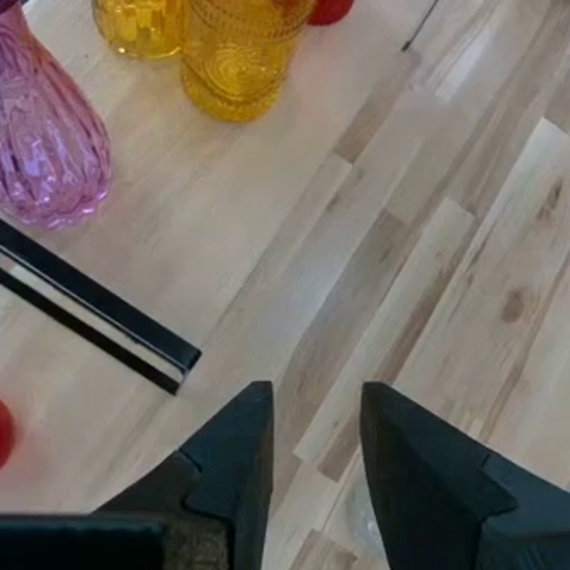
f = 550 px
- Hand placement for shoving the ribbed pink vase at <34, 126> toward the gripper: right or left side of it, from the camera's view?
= left
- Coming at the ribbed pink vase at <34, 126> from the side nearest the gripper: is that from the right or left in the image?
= right
